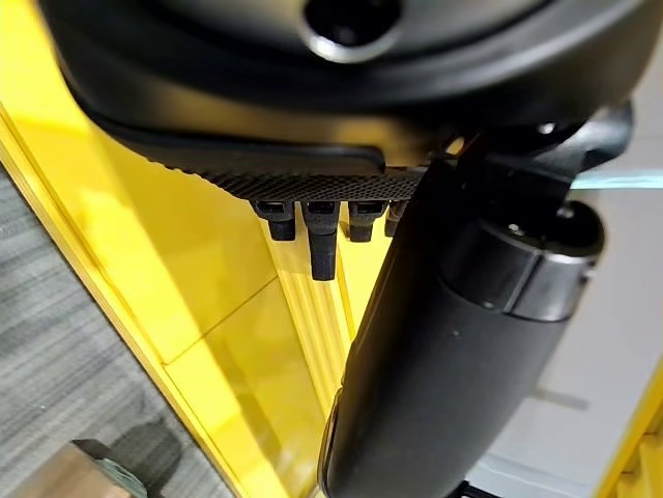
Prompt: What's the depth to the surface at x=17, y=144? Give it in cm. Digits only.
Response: 36.4

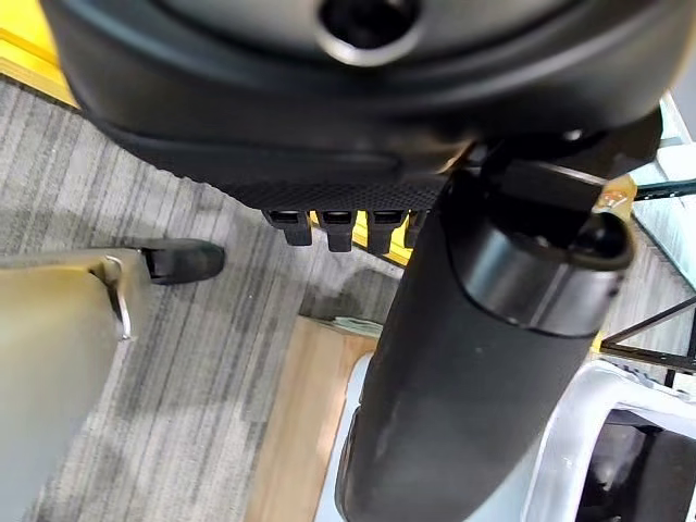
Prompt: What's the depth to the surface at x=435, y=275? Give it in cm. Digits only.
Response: 6.9

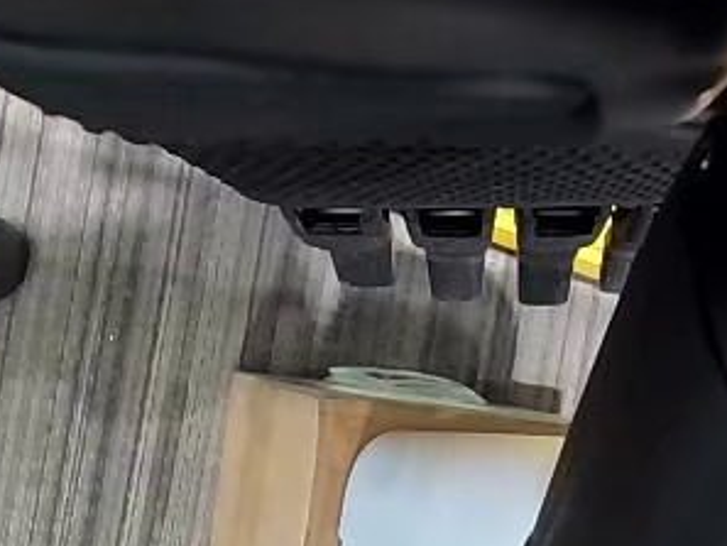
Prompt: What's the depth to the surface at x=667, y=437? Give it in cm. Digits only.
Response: 6.3

